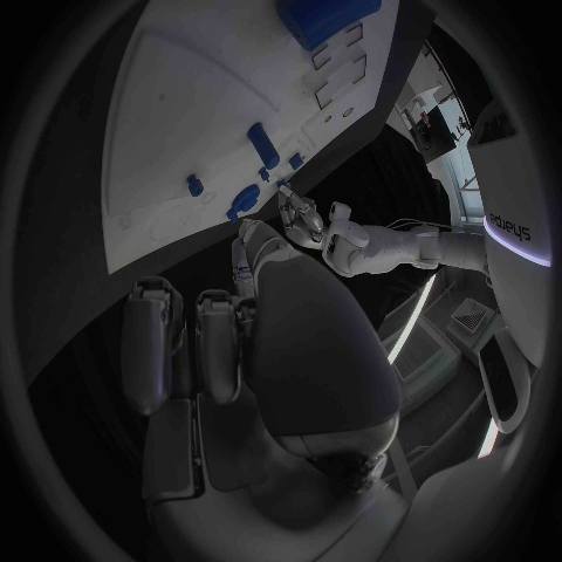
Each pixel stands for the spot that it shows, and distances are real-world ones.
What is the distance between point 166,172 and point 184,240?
0.195m

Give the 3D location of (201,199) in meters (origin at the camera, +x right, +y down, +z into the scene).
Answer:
(-0.107, -0.092, 0.197)

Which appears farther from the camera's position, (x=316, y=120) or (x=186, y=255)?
(x=186, y=255)

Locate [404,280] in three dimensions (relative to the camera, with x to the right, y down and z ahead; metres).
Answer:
(1.098, 0.000, 1.101)

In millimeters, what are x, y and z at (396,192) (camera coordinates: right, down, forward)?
(1002, -593, 1025)

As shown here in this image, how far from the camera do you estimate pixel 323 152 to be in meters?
0.361

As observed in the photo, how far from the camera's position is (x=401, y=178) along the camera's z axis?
3.351 ft

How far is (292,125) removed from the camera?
17.8 centimetres

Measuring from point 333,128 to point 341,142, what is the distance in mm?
158

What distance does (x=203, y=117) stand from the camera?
0.262 feet

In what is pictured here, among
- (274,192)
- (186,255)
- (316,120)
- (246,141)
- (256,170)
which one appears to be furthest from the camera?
(274,192)

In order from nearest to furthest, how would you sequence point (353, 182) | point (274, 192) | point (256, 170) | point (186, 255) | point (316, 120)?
point (316, 120), point (256, 170), point (186, 255), point (274, 192), point (353, 182)

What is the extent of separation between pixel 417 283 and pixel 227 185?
1.617 metres

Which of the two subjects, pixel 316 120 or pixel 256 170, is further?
pixel 256 170

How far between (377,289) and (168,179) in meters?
1.389

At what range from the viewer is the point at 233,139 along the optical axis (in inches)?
4.81

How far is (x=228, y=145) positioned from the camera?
0.125m

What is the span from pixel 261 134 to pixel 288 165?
17.9 cm

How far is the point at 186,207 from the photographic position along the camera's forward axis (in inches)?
7.25

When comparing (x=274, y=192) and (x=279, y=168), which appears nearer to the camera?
(x=279, y=168)

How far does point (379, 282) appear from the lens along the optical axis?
1129 mm

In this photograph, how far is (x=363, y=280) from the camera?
113.2 cm

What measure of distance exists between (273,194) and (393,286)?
1.229 metres
